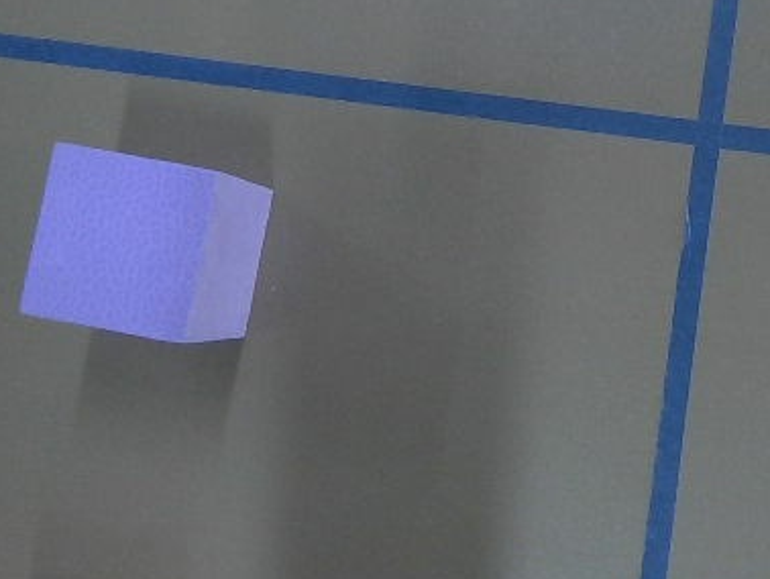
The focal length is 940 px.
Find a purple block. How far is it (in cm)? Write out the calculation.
Pixel: (149, 243)
Edge pixels: (37, 227), (257, 268)
Span in the image = √((257 − 37)² + (268 − 227)²) = 224 px
Real span ≈ 8.0 cm
Distance from the camera = focal length × real span ÷ span in the image = 940 × 8.0 ÷ 224 = 33.6 cm
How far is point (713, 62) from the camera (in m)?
0.380
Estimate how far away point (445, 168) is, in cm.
38.2
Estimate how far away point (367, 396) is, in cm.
37.7
